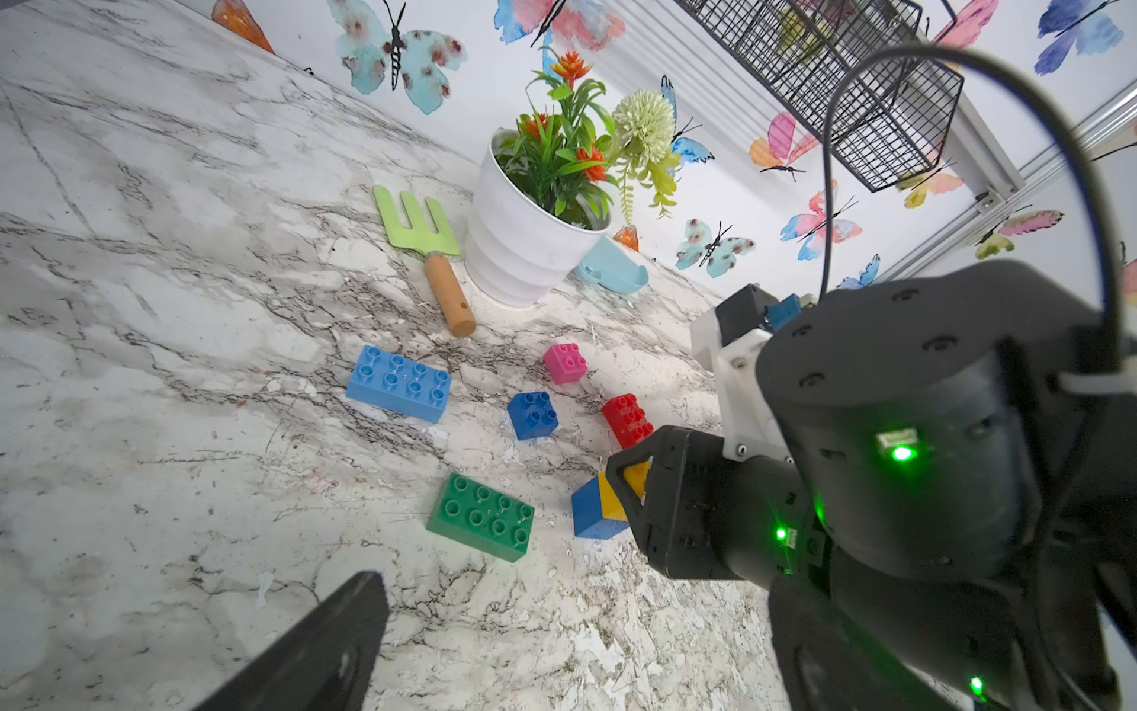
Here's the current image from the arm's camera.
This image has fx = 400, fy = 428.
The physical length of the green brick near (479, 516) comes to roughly 6.4 centimeters.
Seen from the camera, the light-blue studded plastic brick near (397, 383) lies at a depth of 27.3 centimeters.
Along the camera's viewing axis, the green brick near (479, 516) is 25.4 centimeters out.
